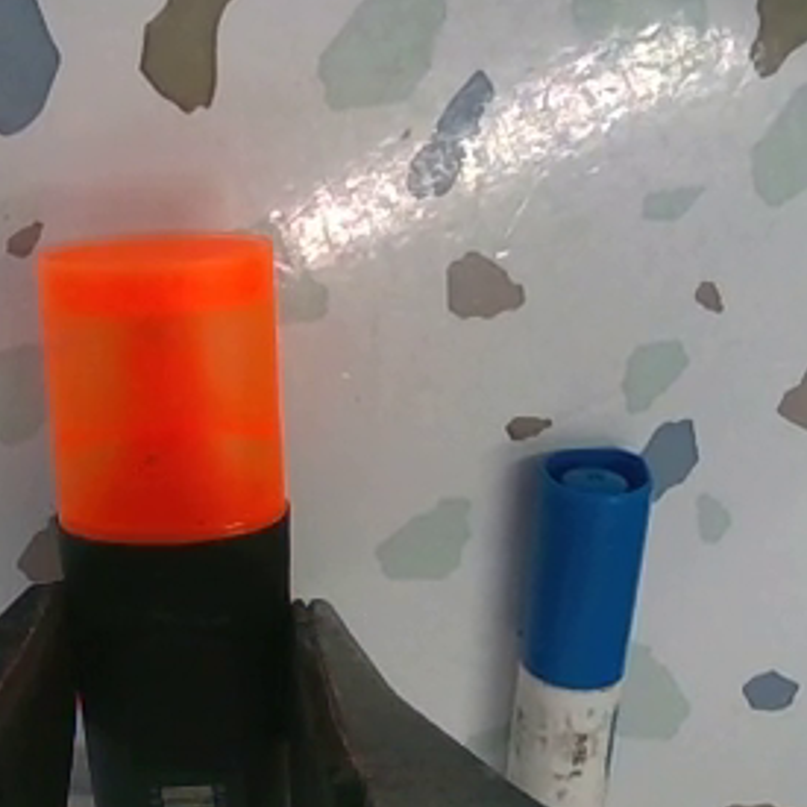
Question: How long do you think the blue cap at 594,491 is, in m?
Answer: 0.033 meters

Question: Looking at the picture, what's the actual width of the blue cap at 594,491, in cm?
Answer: 1.4 centimeters

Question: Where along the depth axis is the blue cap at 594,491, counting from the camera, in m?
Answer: 0.150 meters

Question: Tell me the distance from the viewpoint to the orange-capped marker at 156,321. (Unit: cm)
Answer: 11.9 centimeters

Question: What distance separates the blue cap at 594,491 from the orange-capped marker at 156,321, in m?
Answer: 0.066 meters

